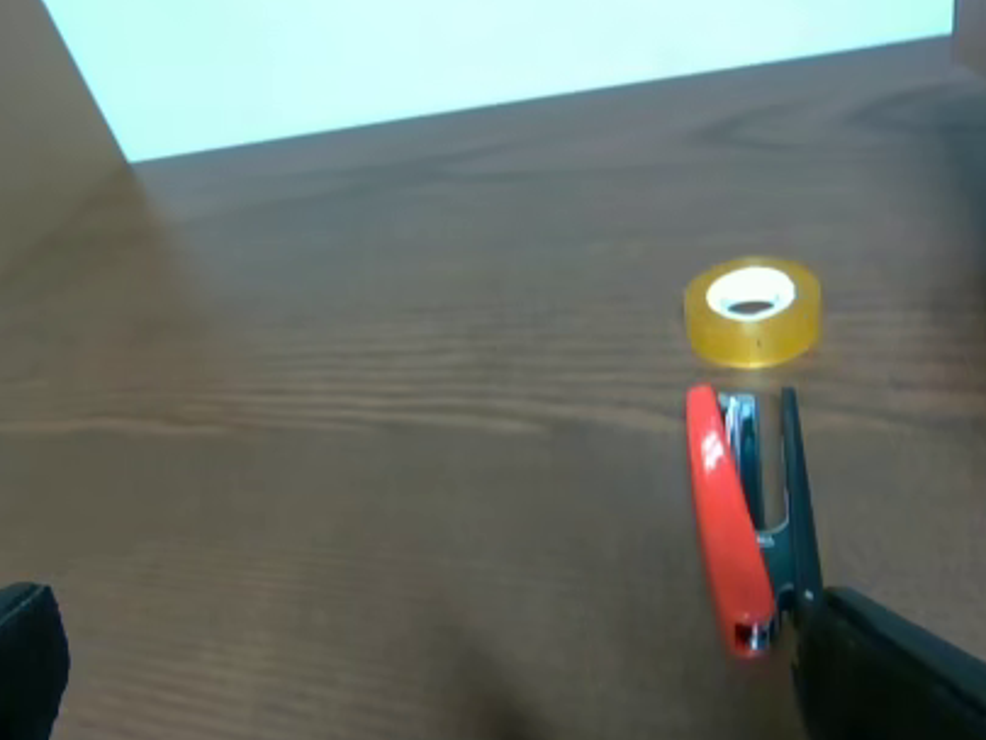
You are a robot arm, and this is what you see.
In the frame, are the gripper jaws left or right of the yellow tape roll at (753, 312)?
Left
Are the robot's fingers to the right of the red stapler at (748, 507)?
Nope
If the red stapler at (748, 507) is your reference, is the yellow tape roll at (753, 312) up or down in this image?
Up
